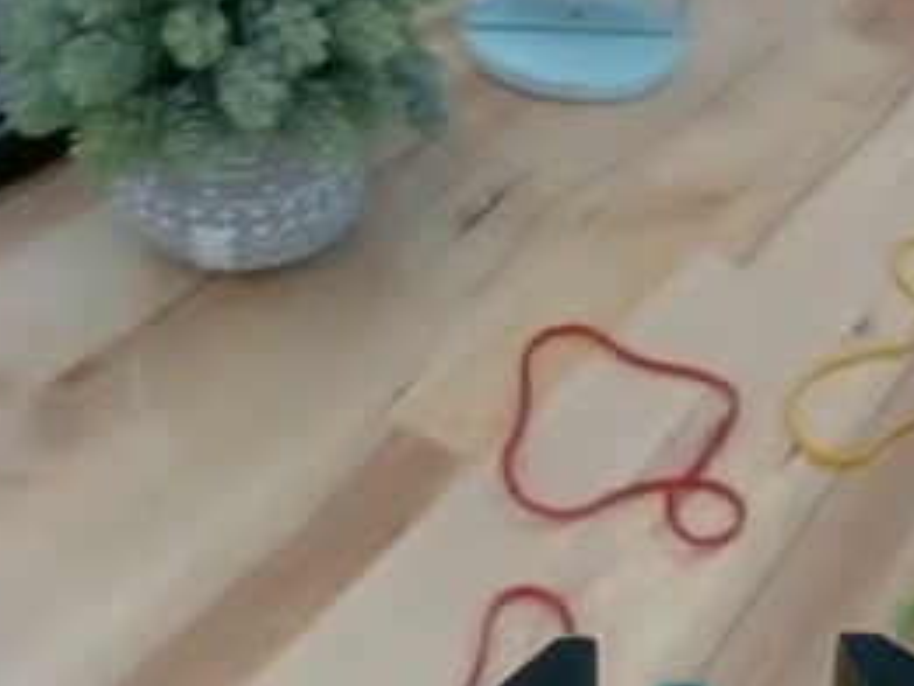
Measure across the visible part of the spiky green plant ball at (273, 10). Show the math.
True span ≈ 12.2 cm
Endpoints: (8, 10), (418, 10)
Apparent span = 418 − 8 = 410 px
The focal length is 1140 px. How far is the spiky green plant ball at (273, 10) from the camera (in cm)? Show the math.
Depth = focal length × true span / apparent span = 1140 × 12.2 / 410 = 33.9 cm
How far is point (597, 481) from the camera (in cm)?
37.2
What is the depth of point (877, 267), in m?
0.47
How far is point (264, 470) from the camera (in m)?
0.36
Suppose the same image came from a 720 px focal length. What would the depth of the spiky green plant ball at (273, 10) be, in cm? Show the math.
Depth = focal length × true span / apparent span = 720 × 12.2 / 410 = 21.4 cm
